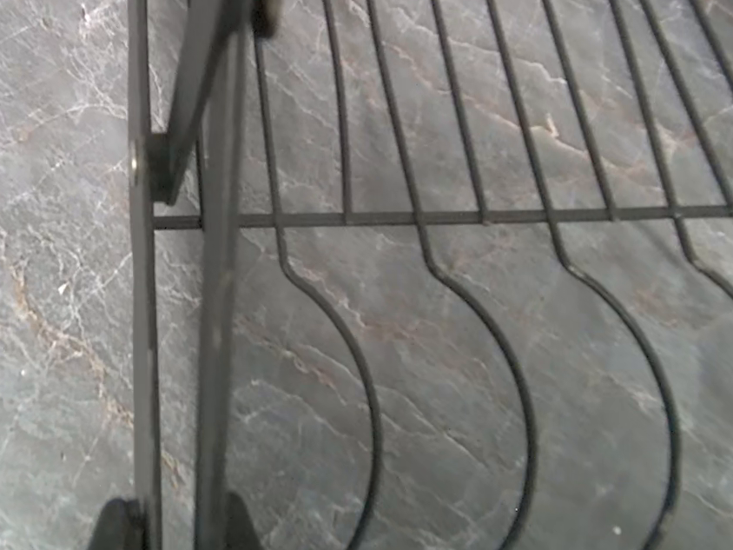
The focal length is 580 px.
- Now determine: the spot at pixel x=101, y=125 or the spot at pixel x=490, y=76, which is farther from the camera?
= spot at pixel x=490, y=76
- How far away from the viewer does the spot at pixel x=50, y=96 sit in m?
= 0.146
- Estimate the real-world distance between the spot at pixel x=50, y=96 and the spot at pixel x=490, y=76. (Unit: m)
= 0.134
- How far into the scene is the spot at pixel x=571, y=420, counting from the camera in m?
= 0.184
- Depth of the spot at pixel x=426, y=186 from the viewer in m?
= 0.181
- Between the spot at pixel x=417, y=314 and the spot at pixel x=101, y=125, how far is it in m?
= 0.101
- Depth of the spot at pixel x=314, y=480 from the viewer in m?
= 0.154
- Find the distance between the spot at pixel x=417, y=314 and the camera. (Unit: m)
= 0.174
